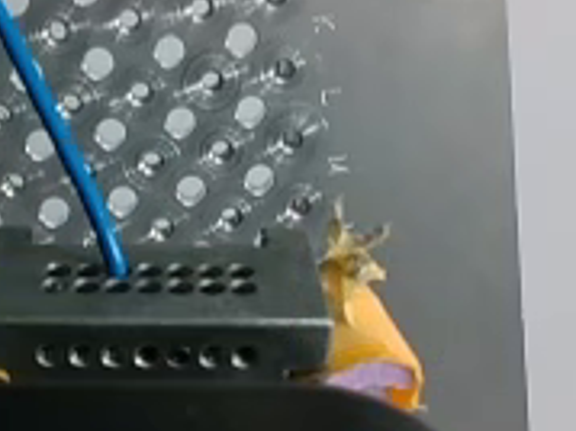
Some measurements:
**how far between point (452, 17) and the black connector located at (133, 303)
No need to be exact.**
183 millimetres.

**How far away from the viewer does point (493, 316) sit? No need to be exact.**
302 millimetres.

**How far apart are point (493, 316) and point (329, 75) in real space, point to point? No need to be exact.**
90 millimetres.

